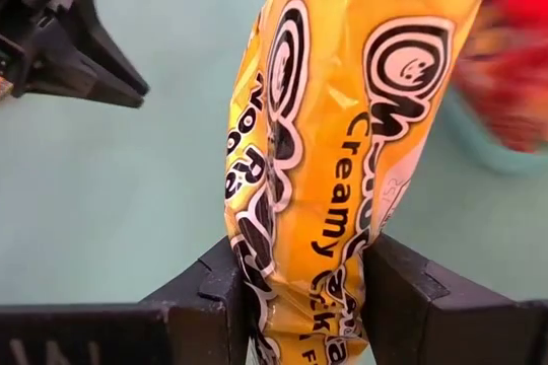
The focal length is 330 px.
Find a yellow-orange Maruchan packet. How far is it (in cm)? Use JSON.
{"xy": [349, 59], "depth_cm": 5.8}
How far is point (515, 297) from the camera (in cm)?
16.4
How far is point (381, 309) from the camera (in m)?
0.078
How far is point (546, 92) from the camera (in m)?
0.123
